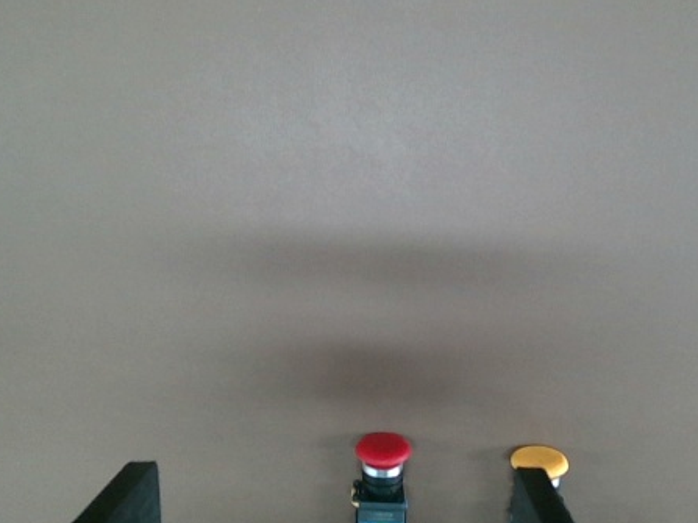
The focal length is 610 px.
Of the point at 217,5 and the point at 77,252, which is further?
the point at 77,252

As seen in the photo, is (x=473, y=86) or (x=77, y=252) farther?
(x=77, y=252)

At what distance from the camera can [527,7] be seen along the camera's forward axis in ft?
1.286

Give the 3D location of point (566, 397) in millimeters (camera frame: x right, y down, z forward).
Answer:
(156, 98, 425)

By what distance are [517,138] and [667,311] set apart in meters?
0.162

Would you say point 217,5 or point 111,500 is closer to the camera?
point 111,500

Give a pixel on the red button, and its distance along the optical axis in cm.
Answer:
(381, 486), 41.2 cm

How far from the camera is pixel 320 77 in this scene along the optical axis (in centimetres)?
40.5

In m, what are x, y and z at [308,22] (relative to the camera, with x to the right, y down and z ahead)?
(-0.027, -0.158, 0.401)

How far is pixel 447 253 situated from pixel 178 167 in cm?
19.3

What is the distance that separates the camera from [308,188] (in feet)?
1.363

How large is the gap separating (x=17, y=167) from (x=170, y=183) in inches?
4.18

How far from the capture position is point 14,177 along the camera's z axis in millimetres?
426

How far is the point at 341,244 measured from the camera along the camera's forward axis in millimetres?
419

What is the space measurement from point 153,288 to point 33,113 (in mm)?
143

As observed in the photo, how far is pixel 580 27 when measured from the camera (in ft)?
1.285

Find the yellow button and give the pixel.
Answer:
(537,462)

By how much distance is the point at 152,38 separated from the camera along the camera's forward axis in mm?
408

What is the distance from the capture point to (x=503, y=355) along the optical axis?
42.3cm
